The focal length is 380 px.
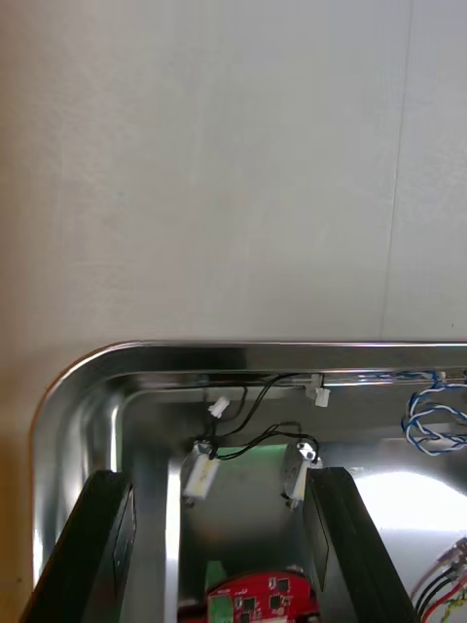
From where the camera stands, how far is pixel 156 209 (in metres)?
0.164

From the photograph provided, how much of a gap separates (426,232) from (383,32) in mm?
94

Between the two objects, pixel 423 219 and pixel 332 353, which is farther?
pixel 423 219

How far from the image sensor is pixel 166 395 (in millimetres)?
173

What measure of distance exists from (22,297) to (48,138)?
6.6 centimetres

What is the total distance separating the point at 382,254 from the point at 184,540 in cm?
17.0

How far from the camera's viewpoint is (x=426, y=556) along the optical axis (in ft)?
0.705

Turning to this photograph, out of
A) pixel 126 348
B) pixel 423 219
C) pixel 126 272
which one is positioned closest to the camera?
pixel 126 348

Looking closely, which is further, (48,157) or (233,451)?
(233,451)

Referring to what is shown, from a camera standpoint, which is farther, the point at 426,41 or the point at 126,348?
the point at 426,41

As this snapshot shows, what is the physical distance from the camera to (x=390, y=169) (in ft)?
0.598

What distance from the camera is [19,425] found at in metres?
0.165

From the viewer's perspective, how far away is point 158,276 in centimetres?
16.8

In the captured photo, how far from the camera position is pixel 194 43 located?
158 millimetres

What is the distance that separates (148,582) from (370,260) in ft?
0.624

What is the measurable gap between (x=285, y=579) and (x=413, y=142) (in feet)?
0.749

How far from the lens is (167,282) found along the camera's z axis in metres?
0.169

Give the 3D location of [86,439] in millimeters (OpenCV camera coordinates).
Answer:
(-58, 58, 160)

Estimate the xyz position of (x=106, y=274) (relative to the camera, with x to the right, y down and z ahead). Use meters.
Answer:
(-0.051, -0.012, 0.164)

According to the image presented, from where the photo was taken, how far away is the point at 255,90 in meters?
0.165

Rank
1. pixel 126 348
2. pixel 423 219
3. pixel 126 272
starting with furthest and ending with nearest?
pixel 423 219
pixel 126 272
pixel 126 348

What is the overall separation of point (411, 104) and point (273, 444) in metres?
0.176

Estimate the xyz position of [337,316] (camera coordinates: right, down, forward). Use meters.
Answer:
(0.055, 0.007, 0.187)
